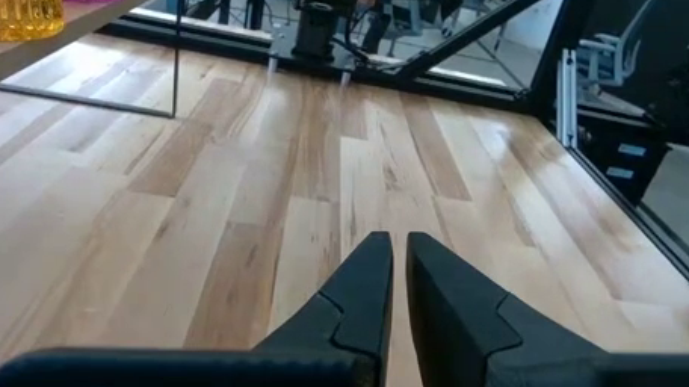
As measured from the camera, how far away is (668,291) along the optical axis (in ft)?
1.348

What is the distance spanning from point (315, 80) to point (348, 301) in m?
0.656

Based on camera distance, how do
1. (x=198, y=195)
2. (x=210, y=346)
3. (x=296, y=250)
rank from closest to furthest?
(x=210, y=346) → (x=296, y=250) → (x=198, y=195)

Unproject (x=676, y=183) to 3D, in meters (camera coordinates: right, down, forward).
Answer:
(2.217, -0.065, 3.178)

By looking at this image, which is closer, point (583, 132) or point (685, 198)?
point (583, 132)

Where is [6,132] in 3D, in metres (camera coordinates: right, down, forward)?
(-0.288, -0.053, 0.422)

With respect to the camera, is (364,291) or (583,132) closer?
(364,291)

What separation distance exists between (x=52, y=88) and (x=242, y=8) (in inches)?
77.61

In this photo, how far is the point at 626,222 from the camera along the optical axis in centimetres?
50.6

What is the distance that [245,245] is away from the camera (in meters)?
0.355

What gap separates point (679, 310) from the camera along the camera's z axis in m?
0.388

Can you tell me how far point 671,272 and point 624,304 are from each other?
0.095 m

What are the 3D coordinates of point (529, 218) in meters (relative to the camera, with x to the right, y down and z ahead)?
(0.181, 0.024, 0.474)

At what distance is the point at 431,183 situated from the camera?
49.3 centimetres

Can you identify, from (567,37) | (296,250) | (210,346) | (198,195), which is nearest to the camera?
(210,346)

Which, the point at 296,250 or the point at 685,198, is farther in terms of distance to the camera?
the point at 685,198

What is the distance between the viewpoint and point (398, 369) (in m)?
0.285

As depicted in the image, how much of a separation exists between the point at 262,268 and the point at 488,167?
325 mm

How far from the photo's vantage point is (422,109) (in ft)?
2.241

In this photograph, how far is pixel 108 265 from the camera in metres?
0.313

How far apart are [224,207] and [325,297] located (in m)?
0.329

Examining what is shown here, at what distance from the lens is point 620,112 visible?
810 millimetres

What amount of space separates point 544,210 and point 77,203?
1.374 ft
